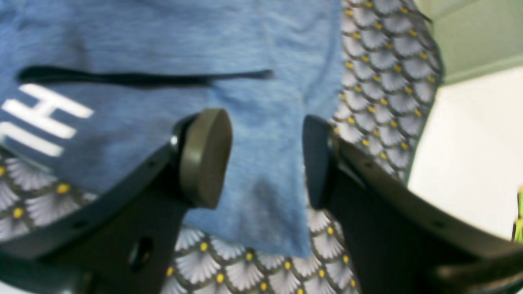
> Tell me the distance from the viewpoint to the lettering at (41, 118).
A. 6.8 centimetres
B. 13.8 centimetres
B
> Am I right that the shirt at (261, 195) is closer to the camera than the spot at (442, 112), or not?
A. Yes
B. No
A
> Estimate the camera's range to the spot at (401, 105).
A. 12.8 centimetres
B. 25.4 centimetres
B
> Is the spot at (460, 21) more remote from the camera than the spot at (426, 97)?
A. Yes
B. No
A
> The spot at (115, 52) and the spot at (46, 167): which one is nearer to the camera?
A. the spot at (115, 52)
B. the spot at (46, 167)
B
> Could you estimate how far the spot at (29, 143) is from the camera?
A. 19.0 centimetres
B. 13.5 centimetres
B
